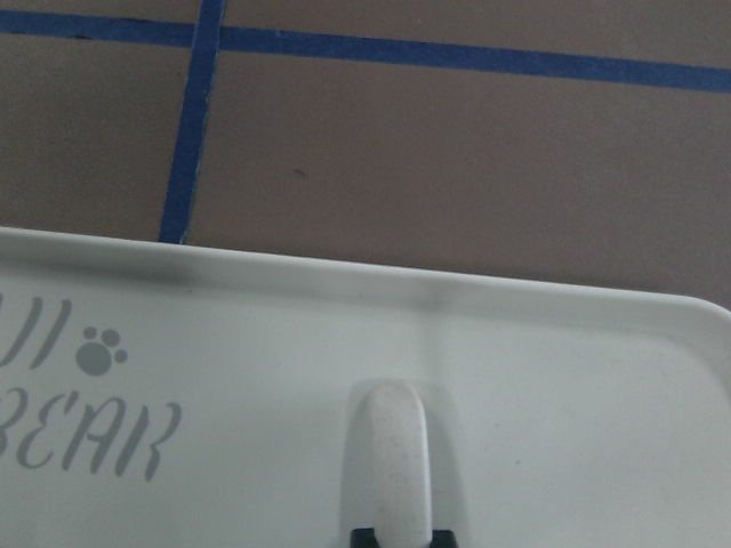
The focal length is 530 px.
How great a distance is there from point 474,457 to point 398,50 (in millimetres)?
145

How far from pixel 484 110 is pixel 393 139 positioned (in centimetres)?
3.5

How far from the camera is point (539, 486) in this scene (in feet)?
0.54

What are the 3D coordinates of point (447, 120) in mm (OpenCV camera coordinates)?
(29, -57, 192)

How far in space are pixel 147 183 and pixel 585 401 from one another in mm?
164

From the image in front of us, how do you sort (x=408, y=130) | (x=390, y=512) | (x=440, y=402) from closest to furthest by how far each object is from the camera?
(x=390, y=512), (x=440, y=402), (x=408, y=130)

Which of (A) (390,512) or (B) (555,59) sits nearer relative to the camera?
(A) (390,512)

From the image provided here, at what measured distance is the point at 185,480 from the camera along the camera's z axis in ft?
0.54

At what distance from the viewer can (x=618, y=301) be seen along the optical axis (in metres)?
0.17

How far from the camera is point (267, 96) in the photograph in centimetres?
19.3

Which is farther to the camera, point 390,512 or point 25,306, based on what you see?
point 25,306

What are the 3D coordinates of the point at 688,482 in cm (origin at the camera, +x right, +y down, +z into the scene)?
(10.0, 6.4, 16.4)

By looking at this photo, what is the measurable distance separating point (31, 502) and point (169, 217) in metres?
0.10

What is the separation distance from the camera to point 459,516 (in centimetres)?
16.2

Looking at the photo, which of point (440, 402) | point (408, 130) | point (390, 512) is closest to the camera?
point (390, 512)

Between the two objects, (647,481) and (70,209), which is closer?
(647,481)

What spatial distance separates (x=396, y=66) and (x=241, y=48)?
58 millimetres

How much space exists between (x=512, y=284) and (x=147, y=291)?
0.12m

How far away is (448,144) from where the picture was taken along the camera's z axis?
7.47 inches

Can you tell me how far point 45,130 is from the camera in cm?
19.0

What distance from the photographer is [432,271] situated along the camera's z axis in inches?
6.66

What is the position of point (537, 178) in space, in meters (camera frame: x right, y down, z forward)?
(0.060, -0.035, 0.187)

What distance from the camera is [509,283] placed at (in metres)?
0.17
